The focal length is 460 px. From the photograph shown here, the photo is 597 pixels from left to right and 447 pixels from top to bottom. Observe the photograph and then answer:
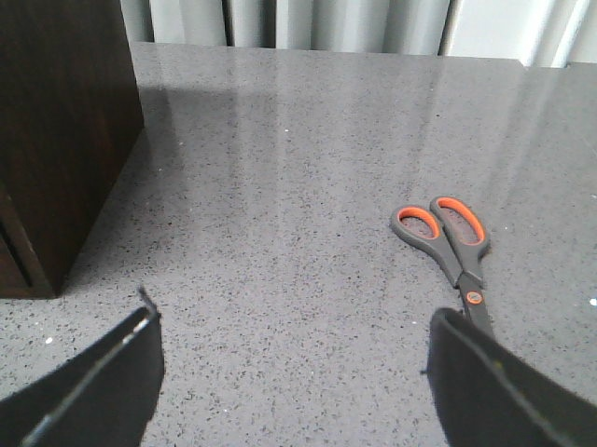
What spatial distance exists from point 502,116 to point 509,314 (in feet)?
1.03

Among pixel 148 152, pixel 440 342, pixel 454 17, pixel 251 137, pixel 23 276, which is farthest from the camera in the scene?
pixel 454 17

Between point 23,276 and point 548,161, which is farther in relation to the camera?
point 548,161

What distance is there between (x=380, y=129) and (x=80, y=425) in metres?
0.50

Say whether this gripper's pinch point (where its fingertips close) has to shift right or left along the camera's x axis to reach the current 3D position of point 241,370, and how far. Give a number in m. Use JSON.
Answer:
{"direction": "left", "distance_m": 0.040}

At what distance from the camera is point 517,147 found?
1.684 feet

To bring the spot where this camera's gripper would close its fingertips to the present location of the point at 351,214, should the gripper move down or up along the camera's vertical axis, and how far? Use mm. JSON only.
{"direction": "up", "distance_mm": 31}

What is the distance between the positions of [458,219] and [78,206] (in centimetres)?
32.1

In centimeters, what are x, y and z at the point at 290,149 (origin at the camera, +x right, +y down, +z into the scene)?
(-1.3, -7.0, 49.8)

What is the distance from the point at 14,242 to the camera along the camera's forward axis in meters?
0.29

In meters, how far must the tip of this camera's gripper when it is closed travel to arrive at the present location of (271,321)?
0.21

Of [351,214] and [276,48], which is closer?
[351,214]

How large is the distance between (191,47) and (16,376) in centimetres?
53.9

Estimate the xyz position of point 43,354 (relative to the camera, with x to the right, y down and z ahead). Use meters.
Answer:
(-0.169, 0.092, 0.300)

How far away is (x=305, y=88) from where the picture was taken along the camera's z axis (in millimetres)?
610

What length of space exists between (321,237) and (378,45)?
441mm

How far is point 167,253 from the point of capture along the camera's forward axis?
0.37m

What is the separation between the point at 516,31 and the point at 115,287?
64.3 centimetres

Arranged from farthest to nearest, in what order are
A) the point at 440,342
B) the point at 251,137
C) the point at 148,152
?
the point at 251,137
the point at 148,152
the point at 440,342

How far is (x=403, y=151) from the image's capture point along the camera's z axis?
501 mm

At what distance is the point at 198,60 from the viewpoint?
0.66 meters

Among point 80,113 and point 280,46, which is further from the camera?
point 280,46

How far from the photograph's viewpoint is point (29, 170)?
11.47 inches

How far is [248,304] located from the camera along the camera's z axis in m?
0.34

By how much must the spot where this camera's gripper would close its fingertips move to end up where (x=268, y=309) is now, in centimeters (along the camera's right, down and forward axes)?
(-2.5, 3.8, 21.7)

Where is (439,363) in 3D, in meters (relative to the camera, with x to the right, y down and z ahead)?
(0.032, 0.035, 0.107)

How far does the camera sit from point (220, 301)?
0.34 metres
